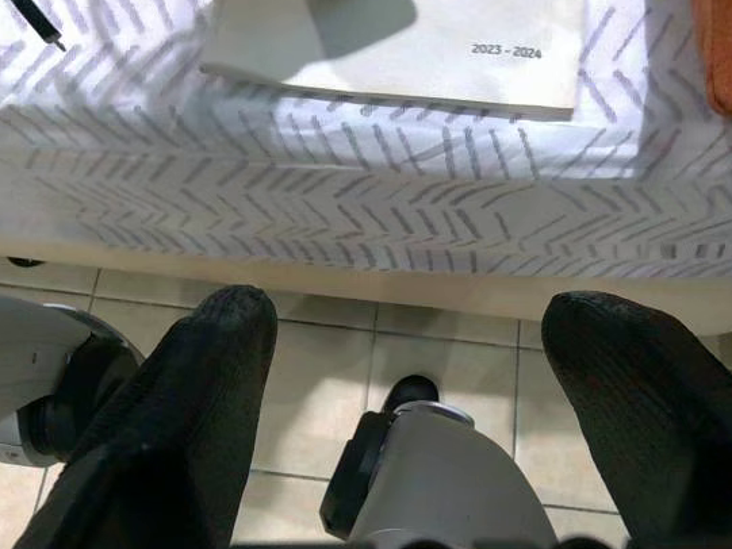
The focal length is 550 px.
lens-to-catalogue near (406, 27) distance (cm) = 28
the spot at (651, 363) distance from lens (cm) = 7
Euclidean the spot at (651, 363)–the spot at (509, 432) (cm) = 65
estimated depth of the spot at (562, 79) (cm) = 28
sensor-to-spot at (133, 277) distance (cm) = 74
